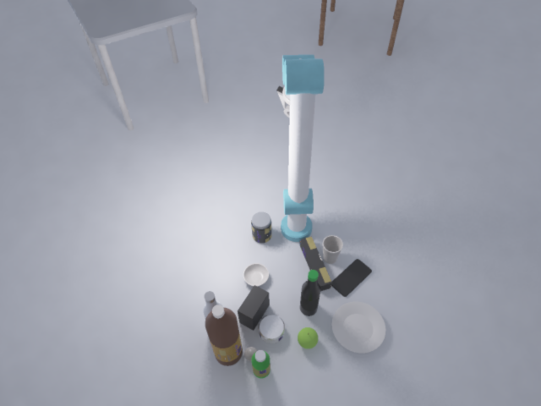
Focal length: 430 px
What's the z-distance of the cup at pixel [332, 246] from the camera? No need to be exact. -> about 1.6 metres
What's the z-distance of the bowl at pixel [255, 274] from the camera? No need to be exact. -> about 1.5 metres
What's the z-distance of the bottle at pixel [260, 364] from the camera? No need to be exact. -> about 1.2 metres
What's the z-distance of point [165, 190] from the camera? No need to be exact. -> about 1.8 metres
